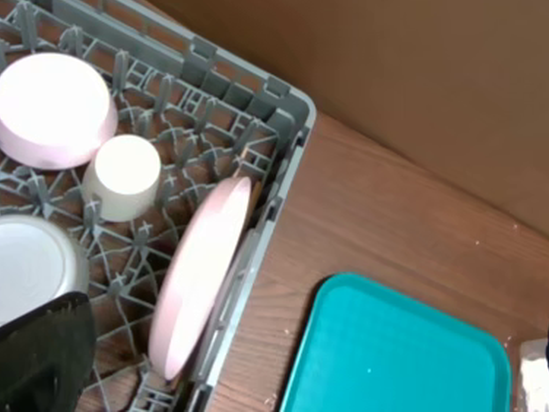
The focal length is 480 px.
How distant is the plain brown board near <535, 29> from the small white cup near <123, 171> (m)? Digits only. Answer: 0.405
